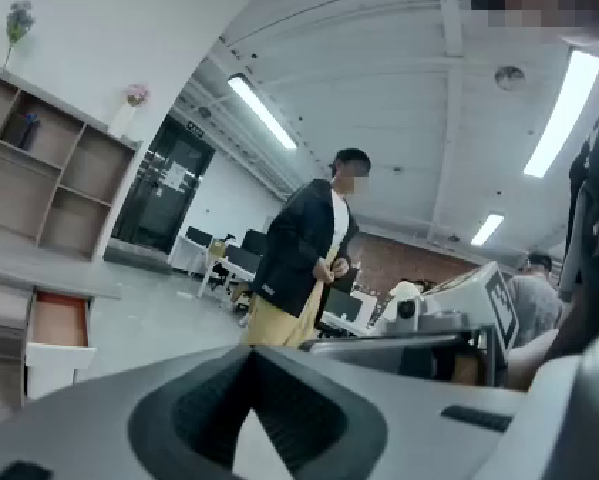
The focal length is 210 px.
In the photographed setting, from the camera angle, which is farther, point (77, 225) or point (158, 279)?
point (158, 279)

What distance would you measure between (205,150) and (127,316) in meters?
3.114

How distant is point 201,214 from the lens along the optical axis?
11.844 ft

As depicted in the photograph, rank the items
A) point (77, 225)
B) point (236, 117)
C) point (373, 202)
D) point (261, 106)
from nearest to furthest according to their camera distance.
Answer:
point (77, 225) → point (261, 106) → point (236, 117) → point (373, 202)

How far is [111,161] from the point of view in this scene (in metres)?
0.607

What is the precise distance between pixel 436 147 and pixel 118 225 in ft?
13.711

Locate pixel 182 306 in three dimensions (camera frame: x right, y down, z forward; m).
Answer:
(-1.314, 0.782, 2.150)

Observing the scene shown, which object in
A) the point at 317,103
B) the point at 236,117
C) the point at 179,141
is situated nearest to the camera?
the point at 317,103

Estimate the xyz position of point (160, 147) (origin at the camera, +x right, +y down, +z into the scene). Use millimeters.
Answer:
(-2136, -1509, 2773)

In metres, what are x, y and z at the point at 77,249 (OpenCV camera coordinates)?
(-0.848, 0.036, 0.557)

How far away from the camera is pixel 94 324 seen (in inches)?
40.07

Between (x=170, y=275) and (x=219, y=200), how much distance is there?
5.589 ft

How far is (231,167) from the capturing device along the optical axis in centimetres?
390.8

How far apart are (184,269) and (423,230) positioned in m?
4.513

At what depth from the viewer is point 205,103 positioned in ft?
7.214

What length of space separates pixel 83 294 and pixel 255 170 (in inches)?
157.66

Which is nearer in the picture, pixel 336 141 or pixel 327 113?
pixel 327 113

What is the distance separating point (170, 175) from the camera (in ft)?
9.940

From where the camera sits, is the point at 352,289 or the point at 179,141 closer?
the point at 352,289

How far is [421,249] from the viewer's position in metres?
4.147

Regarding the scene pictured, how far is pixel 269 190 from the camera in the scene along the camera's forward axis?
4852mm

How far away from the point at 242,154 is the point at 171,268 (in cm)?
239.6

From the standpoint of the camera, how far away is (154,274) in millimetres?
2717
